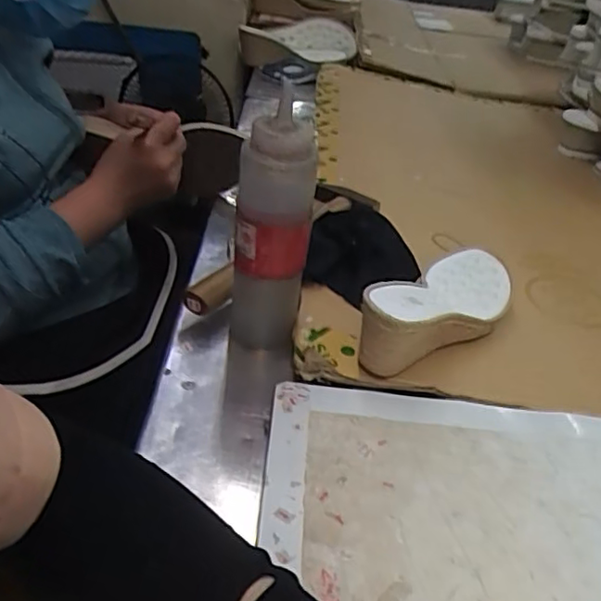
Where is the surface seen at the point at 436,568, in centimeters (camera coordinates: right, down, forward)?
(7.9, 15.6, 35.5)

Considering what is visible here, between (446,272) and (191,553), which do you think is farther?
(446,272)

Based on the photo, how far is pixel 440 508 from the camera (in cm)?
38.8

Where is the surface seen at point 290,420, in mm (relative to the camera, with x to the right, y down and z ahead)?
(-7, 88, 445)

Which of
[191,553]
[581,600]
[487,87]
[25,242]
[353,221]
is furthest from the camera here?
[487,87]

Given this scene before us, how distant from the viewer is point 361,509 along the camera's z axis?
38.5cm

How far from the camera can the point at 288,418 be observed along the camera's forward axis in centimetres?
44.7

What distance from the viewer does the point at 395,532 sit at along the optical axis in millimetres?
374

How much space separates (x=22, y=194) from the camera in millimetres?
622

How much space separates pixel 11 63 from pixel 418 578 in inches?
24.52

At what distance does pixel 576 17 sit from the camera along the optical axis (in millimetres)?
1491

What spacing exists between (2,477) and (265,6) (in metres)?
1.317

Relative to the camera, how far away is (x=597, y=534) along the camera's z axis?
1.277 feet

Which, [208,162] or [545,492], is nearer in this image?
[545,492]

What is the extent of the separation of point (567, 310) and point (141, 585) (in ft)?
1.619

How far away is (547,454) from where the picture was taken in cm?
44.1

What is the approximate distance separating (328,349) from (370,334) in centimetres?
5.7

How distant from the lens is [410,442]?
1.452 ft

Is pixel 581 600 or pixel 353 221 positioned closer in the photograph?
pixel 581 600

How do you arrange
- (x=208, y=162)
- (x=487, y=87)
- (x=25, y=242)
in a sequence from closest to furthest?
(x=25, y=242) < (x=208, y=162) < (x=487, y=87)

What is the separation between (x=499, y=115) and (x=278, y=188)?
90.2cm

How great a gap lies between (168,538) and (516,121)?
1080mm

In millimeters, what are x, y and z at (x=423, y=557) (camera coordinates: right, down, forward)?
(73, 152, 360)
